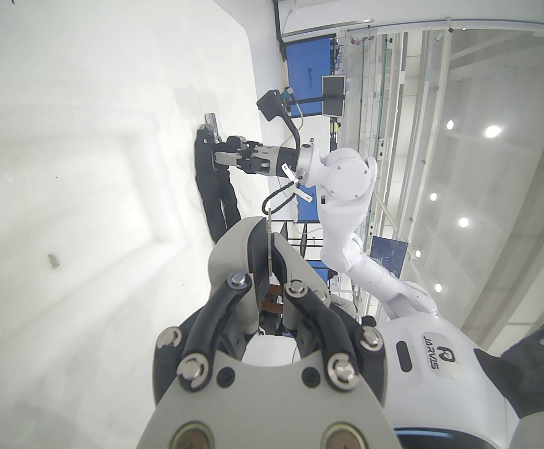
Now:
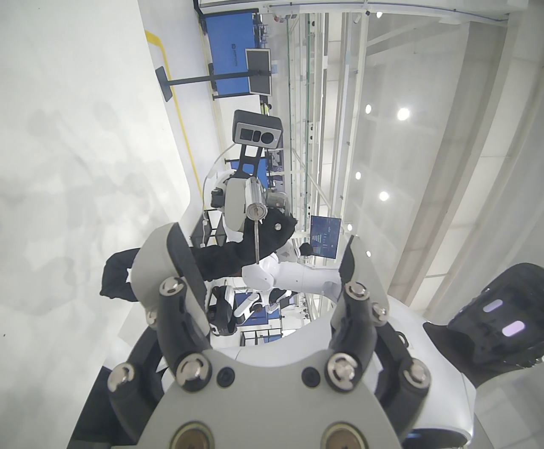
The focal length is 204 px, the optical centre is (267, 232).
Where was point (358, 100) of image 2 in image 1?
[437, 116]
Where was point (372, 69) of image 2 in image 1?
[456, 83]
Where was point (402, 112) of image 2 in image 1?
[491, 129]
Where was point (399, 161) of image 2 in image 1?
[485, 184]
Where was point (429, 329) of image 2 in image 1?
[480, 355]
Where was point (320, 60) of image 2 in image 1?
[397, 76]
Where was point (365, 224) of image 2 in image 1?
[438, 252]
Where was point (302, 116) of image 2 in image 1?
[372, 132]
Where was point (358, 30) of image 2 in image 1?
[441, 44]
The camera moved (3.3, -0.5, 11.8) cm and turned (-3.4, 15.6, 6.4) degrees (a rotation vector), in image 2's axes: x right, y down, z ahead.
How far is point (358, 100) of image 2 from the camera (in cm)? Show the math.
Same point in image 1: (437, 116)
Lens distortion: too large to triangulate
Depth ≈ 407.6 cm
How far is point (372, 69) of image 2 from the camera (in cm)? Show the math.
Same point in image 1: (456, 83)
Lens distortion: too large to triangulate
Depth ≈ 383.8 cm
